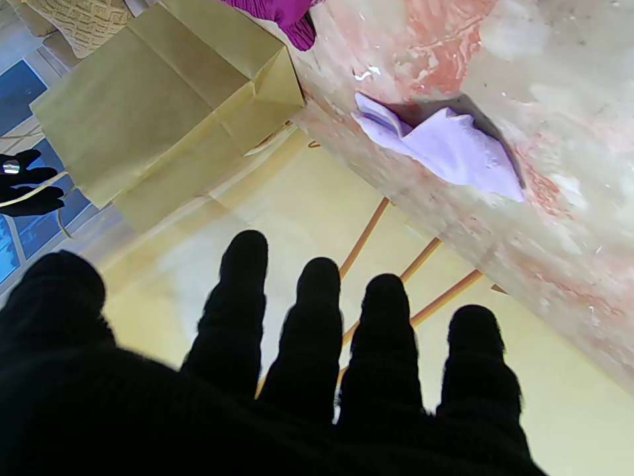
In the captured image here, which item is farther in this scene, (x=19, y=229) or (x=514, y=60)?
(x=19, y=229)

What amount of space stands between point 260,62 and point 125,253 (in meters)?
0.389

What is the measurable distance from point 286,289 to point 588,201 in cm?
40.9

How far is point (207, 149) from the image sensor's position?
1.387 feet

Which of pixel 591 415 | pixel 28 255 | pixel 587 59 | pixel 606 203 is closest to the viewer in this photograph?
pixel 587 59

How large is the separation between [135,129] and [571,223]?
0.412 m

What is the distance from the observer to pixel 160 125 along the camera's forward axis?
1.271 ft

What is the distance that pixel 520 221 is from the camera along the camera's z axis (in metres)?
0.307

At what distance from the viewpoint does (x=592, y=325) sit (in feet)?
1.142

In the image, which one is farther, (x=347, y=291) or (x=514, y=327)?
(x=347, y=291)

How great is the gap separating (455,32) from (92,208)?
0.611 meters

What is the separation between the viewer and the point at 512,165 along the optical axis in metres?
0.259

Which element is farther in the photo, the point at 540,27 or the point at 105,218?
the point at 105,218

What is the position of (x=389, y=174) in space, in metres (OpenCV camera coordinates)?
(0.087, -0.079, 0.458)

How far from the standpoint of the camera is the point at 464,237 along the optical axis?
42.1 cm

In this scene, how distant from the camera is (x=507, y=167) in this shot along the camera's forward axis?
249 mm

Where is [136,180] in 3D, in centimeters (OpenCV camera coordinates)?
(-19.7, -6.3, 37.5)

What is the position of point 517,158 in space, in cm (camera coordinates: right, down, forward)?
(12.9, -5.1, 25.0)

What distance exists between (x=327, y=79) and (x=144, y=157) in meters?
0.214

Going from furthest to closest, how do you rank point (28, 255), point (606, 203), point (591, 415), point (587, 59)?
point (28, 255)
point (591, 415)
point (606, 203)
point (587, 59)

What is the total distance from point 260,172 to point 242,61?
27.0cm

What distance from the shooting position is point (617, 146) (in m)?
0.186

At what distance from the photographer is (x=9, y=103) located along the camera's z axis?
0.698m
